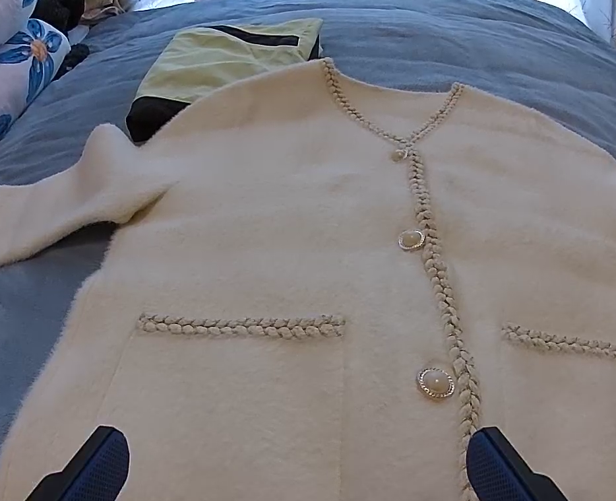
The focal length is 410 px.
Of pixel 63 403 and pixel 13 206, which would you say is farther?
pixel 13 206

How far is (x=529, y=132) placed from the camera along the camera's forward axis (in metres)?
0.45

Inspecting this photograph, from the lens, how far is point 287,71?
1.698ft

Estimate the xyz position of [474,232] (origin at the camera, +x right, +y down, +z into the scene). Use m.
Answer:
(0.143, -0.020, 0.332)

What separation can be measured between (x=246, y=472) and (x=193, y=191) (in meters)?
0.29

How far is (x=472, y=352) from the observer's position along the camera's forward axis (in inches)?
9.34

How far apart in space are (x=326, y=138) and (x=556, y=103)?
1.272 ft

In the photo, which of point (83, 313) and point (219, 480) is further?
point (83, 313)

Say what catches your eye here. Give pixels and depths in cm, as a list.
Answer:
- cream fuzzy cardigan (282, 278): 30.5 cm
- folded yellow-green garment (231, 60): 61.4 cm

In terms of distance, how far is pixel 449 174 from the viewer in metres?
0.39

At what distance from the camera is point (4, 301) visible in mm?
336

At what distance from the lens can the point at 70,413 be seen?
22.6 centimetres

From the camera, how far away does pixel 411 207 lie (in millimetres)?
356

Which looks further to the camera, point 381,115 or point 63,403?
point 381,115

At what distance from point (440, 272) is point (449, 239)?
0.05m

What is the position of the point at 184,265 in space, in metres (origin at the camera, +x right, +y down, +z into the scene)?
(-0.103, 0.010, 0.330)

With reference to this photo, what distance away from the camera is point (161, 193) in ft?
1.34

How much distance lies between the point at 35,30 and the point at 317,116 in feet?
2.84
